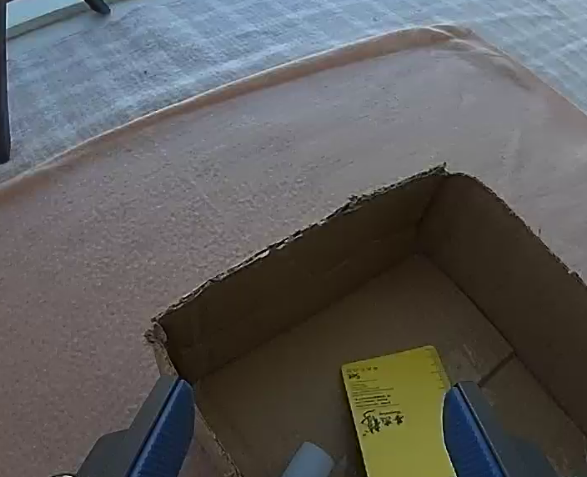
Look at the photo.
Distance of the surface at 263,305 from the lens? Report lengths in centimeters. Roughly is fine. The camera is 22 cm from the surface at 263,305.
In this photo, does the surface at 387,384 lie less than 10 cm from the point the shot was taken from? no
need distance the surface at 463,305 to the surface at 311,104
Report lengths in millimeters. Just about 180 mm.
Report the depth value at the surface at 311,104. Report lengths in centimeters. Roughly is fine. It's 36 cm away.
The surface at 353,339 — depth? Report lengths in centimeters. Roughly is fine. It's roughly 25 cm from the lens.
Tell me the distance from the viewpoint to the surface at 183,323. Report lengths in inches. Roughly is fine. The depth is 7 in.
